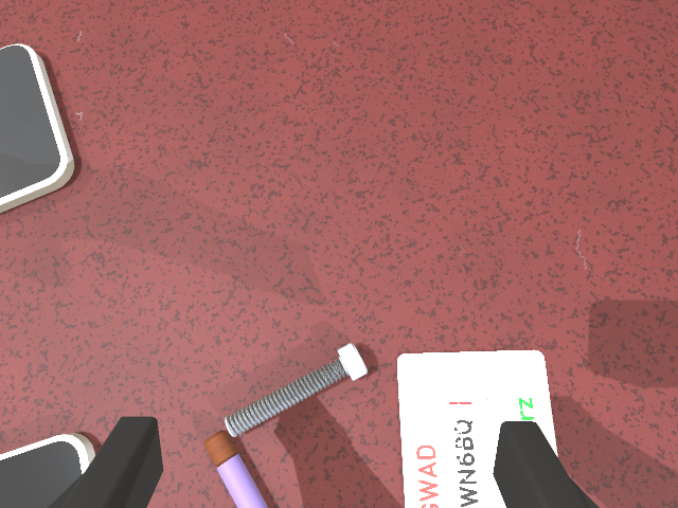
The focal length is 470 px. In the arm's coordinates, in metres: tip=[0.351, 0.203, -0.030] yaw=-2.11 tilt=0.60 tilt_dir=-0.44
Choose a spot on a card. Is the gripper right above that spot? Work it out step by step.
Card: at (464, 421)
Going straight down, the gripper lands at: (340, 425)
Error right in the image ≈ 0.044 m
Error up in the image ≈ 0.002 m
Image right, in the arm's axes = (cos(yaw), sin(yaw)) = (cos(-2.11), sin(-2.11)) = (-0.513, -0.858)
Image up, in the arm's axes = (-sin(yaw), cos(yaw)) = (0.858, -0.513)
Move = error right × image right + error up × image up = 0.044 × (-0.513, -0.858) + 0.002 × (0.858, -0.513) = (-0.021, -0.039) m
Target = tip + move = (0.351, 0.203) + (-0.021, -0.039) = (0.330, 0.164) m
Distance to move = √((-0.021)² + (-0.039)²) = 0.044 m
Lined up (within 0.02 m)? 0.044 ≥ 0.02, so no
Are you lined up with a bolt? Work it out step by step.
Bolt: at (297, 391)
Going straight down, the gripper lands at: (340, 425)
Error right in the image ≈ -0.015 m
Error up in the image ≈ 0.012 m
Image right, in the arm's axes = (cos(yaw), sin(yaw)) = (cos(-2.11), sin(-2.11)) = (-0.513, -0.858)
Image up, in the arm's axes = (-sin(yaw), cos(yaw)) = (0.858, -0.513)
Move = error right × image right + error up × image up = -0.015 × (-0.513, -0.858) + 0.012 × (0.858, -0.513) = (0.018, 0.007) m
Target = tip + move = (0.351, 0.203) + (0.018, 0.007) = (0.369, 0.210) m
Distance to move = √(0.018² + 0.007²) = 0.019 m
Lined up (within 0.02 m)? 0.019 < 0.02, so yes
